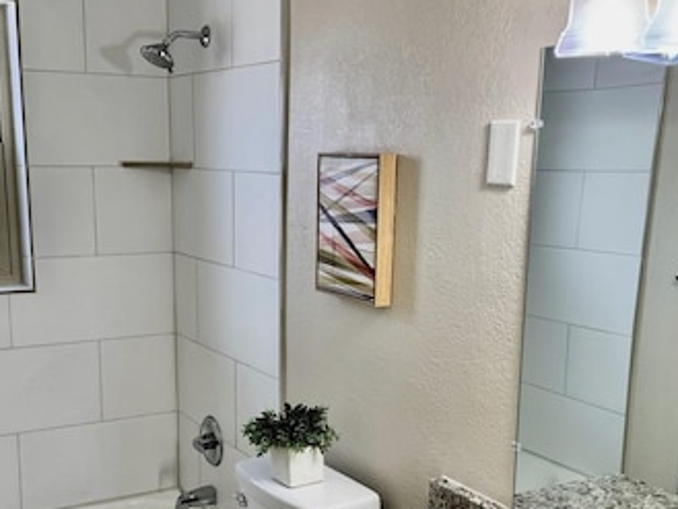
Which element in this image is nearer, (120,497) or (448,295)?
(448,295)

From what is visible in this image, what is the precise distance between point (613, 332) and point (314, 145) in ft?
3.33

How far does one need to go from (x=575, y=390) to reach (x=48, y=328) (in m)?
2.00

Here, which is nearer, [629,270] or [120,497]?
[629,270]

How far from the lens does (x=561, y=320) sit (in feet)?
5.50

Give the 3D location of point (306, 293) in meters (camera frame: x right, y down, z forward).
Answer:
(-0.09, 0.11, 2.41)

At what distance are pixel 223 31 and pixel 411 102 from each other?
943mm

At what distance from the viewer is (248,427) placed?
2.15m

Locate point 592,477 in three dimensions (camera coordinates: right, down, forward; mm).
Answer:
(461, 406, 1627)

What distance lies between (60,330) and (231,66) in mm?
1105

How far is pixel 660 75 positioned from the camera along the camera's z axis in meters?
1.50

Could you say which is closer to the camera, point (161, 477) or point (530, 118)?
point (530, 118)

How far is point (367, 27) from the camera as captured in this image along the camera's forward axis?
2141mm

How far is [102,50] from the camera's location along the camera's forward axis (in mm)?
3038

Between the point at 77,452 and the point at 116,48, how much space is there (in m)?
1.42

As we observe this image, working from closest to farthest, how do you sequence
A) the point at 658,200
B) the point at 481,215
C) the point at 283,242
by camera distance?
the point at 658,200 < the point at 481,215 < the point at 283,242

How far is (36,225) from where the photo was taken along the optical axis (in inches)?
117

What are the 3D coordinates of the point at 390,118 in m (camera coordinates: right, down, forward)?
(0.11, -0.30, 2.08)

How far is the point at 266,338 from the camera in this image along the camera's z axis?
261 centimetres

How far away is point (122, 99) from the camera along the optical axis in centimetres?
309

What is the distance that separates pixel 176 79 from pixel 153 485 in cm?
150

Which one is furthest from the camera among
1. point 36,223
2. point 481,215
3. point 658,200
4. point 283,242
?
point 36,223

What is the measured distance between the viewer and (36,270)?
3.00m
